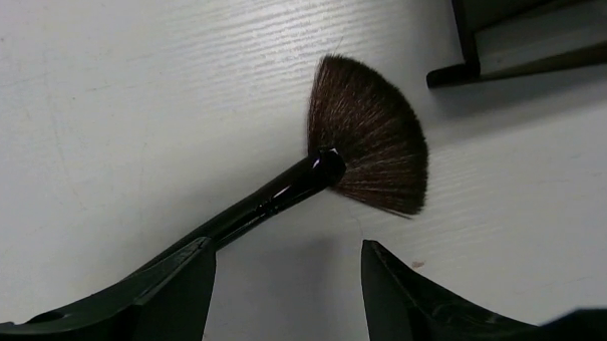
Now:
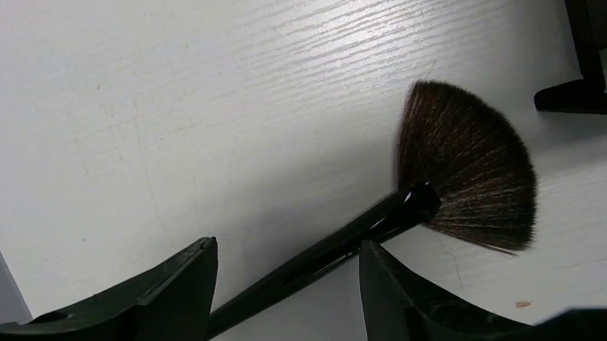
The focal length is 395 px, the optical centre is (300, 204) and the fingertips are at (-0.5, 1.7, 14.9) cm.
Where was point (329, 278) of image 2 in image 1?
[241, 244]
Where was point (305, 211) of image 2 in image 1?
[219, 177]
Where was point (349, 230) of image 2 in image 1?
[260, 195]
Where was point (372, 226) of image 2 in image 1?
[283, 189]
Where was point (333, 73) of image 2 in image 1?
[250, 43]
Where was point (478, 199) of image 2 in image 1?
[378, 165]
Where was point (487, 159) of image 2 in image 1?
[385, 128]
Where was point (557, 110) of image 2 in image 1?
[444, 87]
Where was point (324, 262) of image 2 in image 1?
[235, 227]
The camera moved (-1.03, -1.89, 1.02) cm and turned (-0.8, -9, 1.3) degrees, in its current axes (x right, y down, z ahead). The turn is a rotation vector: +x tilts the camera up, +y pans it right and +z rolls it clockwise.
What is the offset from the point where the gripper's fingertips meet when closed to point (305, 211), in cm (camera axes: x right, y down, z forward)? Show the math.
Same point in image 1: (219, 177)
Lens distortion: small
Corrected for the turn = (219, 177) rotated by (0.8, 9, -1.3) degrees = (281, 173)
Disparity in y = 173 - 211 = -38 px
Pixels from centre = 173 - 204 = -31 px
Depth = (focal length · move down - pixels from centre · move ahead) / disparity = (395 · (-1.89) - (-31) · 1.02) / (-38) = (-746.55 - (-31.62)) / (-38) = -714.93 / (-38) = 18.8 cm
Right of the camera = (x - centre x) · depth / focal length = (305 - 300) · 18.8 / 395 = 0.2 cm
Down from the camera = (y - centre y) · depth / focal length = (211 - 204) · 18.8 / 395 = 0.3 cm
From the fingertips = (right, down, depth) - fingertips = (0.2, 0.3, 18.8) - (-0.5, 1.7, 14.9) = (0.7, -1.4, 3.9) cm
Between the fingers? no
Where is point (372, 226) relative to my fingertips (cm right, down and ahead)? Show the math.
Same point in image 1: (283, 189)
Lens distortion: small
Corrected for the turn = (283, 189) rotated by (0.8, 9, -1.3) degrees = (345, 183)
Disparity in y = 183 - 226 = -43 px
Pixels from centre = 183 - 204 = -21 px
Depth = (focal length · move down - pixels from centre · move ahead) / disparity = (395 · (-1.89) - (-21) · 1.02) / (-43) = (-746.55 - (-21.42)) / (-43) = -725.13 / (-43) = 16.9 cm
Right of the camera = (x - centre x) · depth / focal length = (372 - 300) · 16.9 / 395 = 3.1 cm
Down from the camera = (y - centre y) · depth / focal length = (226 - 204) · 16.9 / 395 = 0.9 cm
From the fingertips = (right, down, depth) - fingertips = (3.1, 0.9, 16.9) - (-0.5, 1.7, 14.9) = (3.6, -0.8, 2.0) cm
Between the fingers? no
